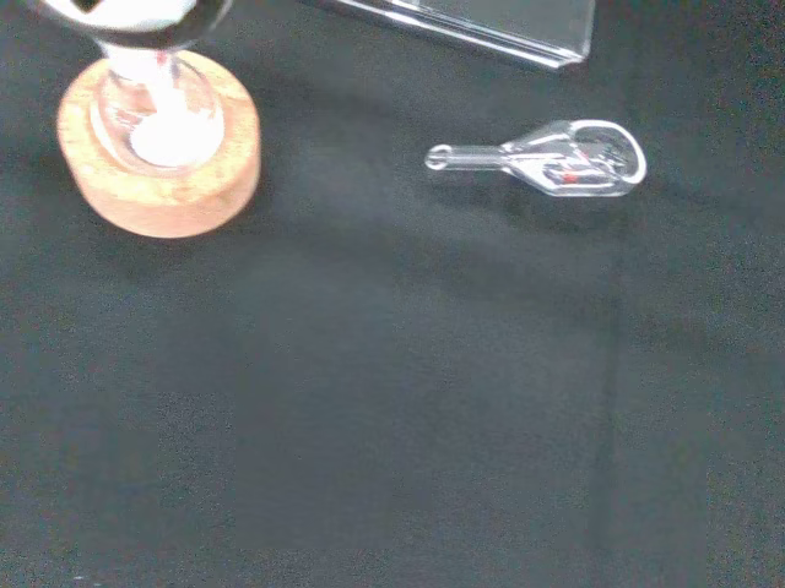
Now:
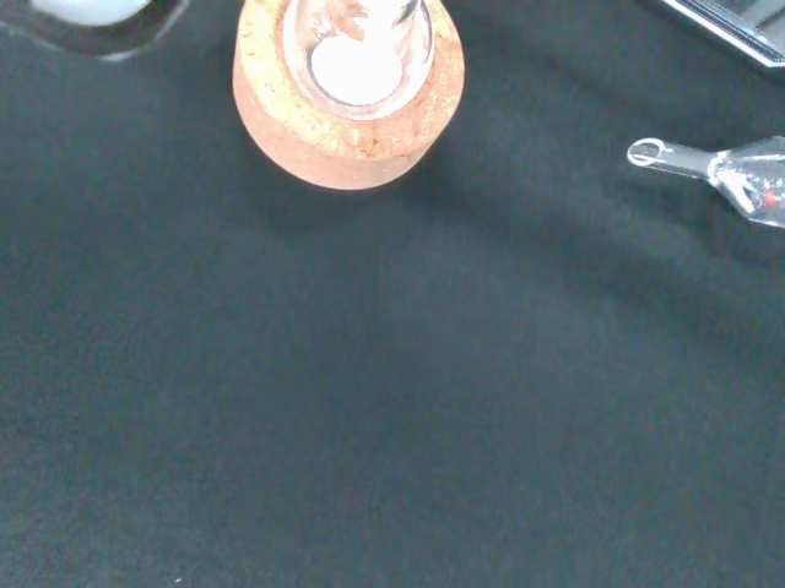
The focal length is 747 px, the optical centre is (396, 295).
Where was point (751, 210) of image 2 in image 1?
[553, 187]
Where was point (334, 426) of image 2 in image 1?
[196, 433]
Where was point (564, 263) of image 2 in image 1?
[390, 262]
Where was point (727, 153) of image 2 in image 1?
[513, 143]
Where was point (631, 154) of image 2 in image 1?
[427, 162]
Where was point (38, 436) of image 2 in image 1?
out of view
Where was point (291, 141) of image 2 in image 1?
[116, 203]
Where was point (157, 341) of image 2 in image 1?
[29, 389]
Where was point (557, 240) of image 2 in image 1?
[380, 244]
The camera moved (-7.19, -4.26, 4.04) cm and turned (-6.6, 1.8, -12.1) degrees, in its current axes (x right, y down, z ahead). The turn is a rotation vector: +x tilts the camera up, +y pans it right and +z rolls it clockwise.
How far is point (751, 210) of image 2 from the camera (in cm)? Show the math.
Same point in image 1: (553, 187)
Lens distortion: small
Without the rotation = (553, 187) rotated by (6.6, -1.8, 12.1) degrees = (560, 133)
Disparity in x = 560 − 751 = -191 px
Pixels from centre = 560 − 396 = 164 px
Depth = (focal length × move right − pixels from centre × move ahead) ÷ disparity = (747 × (-7.19) − 164 × 4.04) ÷ (-191) = (-5370.93 − 662.56) ÷ (-191) = -6033.49 ÷ (-191) = 31.6 cm
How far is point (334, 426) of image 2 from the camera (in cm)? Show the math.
Same point in image 1: (196, 433)
Lens distortion: small
Without the rotation = (196, 433) rotated by (6.6, -1.8, 12.1) degrees = (158, 300)
Disparity in x = 158 − 334 = -176 px
Pixels from centre = 158 − 396 = -238 px
Depth = (focal length × move right − pixels from centre × move ahead) ÷ disparity = (747 × (-7.19) − (-238) × 4.04) ÷ (-176) = (-5370.93 − (-961.52)) ÷ (-176) = -4409.41 ÷ (-176) = 25.1 cm
